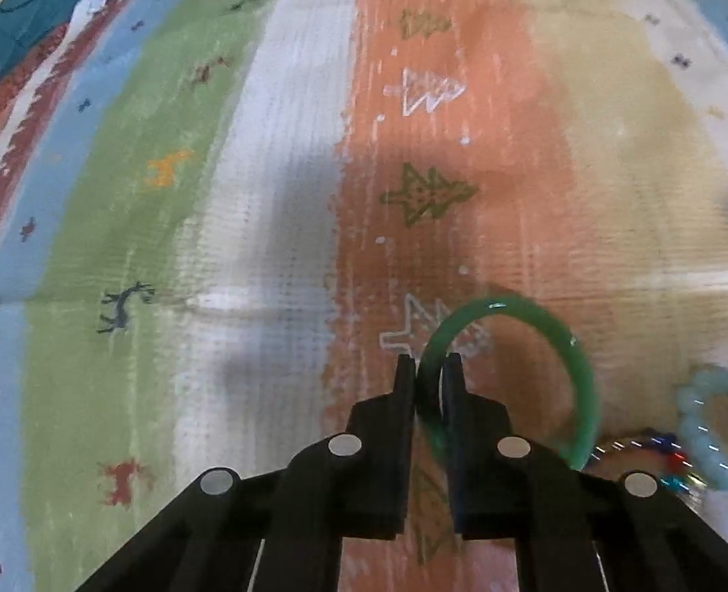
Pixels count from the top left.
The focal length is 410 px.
> Order pixel (702, 242) and pixel (462, 550) by distance to the camera: which is closest?
Pixel (462, 550).
> Order pixel (114, 295) and pixel (142, 108) by distance to the camera: which is closest?
Pixel (114, 295).
> Order pixel (650, 153) and pixel (278, 1) by distance to the camera: which is closest?
Pixel (650, 153).
